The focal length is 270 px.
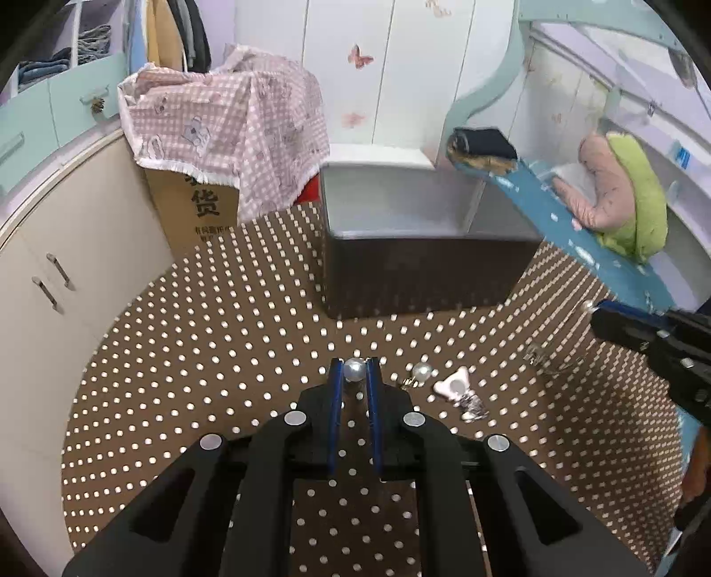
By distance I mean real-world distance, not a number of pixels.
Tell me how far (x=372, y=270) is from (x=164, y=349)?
0.487 ft

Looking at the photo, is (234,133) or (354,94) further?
(354,94)

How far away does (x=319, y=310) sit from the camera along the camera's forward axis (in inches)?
7.24

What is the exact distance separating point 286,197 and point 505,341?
33.21 inches

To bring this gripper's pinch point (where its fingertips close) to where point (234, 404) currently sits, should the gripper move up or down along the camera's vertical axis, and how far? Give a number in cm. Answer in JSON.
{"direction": "down", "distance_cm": 2.5}

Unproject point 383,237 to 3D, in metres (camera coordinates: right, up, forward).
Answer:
(0.013, 0.030, 0.133)

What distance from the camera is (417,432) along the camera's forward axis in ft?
0.237

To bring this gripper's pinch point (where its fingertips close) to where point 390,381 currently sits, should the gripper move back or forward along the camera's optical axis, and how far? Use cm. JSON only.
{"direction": "forward", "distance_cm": 2.3}

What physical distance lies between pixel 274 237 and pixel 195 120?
2.057 ft

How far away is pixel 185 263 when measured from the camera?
0.669ft

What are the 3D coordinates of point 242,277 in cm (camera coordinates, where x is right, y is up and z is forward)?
(-8.8, 1.6, 19.9)

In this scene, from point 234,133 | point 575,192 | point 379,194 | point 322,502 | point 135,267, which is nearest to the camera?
point 322,502

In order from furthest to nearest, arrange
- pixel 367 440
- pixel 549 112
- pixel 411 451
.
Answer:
pixel 549 112 > pixel 367 440 > pixel 411 451

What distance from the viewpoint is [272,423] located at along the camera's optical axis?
0.076m

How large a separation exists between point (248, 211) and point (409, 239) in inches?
24.58

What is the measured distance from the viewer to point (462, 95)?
1.092 metres

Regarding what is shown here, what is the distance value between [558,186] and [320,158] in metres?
1.229

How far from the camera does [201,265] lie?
0.205m

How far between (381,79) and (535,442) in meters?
1.495

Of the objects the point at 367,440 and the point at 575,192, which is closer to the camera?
the point at 367,440

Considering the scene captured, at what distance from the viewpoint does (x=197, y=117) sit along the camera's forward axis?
52.2 centimetres

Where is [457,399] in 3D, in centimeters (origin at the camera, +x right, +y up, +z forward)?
(5.7, -5.8, 14.2)

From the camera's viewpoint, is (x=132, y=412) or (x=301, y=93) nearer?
(x=132, y=412)

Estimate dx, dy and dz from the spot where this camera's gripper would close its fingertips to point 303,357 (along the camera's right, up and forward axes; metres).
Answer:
(-0.031, -0.001, 0.030)

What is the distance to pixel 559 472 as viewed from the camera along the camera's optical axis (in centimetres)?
11.1

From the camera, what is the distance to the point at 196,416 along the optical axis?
0.127 meters

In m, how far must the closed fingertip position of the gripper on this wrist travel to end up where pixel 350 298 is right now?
0.049
